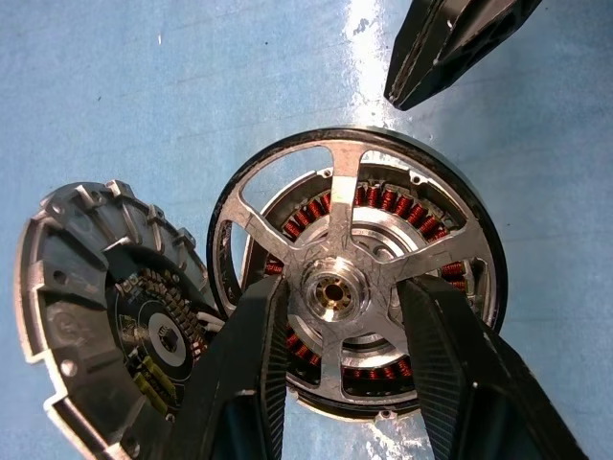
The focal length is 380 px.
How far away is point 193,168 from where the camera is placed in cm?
22.9

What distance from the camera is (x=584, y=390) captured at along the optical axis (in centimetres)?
15.4

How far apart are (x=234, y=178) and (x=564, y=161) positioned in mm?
150

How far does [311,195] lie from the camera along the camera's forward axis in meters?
0.12

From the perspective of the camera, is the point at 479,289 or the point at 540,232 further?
the point at 540,232

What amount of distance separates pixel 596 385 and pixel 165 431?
0.542ft

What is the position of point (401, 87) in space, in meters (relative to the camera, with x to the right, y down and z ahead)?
(0.029, -0.045, 0.117)

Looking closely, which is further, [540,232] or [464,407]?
[540,232]

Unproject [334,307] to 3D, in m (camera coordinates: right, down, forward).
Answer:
(0.007, 0.019, 0.100)

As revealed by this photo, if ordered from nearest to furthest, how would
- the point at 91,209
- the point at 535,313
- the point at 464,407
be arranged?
1. the point at 464,407
2. the point at 91,209
3. the point at 535,313

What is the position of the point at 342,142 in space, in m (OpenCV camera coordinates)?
(0.008, -0.022, 0.091)

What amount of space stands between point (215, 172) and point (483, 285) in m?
0.17

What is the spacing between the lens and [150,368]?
9.4 centimetres

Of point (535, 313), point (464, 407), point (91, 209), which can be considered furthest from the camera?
point (535, 313)

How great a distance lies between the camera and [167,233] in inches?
4.98

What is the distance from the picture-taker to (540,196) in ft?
0.55

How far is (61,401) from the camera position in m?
0.07

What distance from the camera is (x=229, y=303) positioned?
0.12 meters

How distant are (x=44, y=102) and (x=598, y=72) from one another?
343 millimetres

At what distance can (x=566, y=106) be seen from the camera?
0.558 ft

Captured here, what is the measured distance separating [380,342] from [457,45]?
8.4 cm

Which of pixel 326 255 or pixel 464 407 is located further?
pixel 326 255

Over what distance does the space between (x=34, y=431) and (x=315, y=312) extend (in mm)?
241
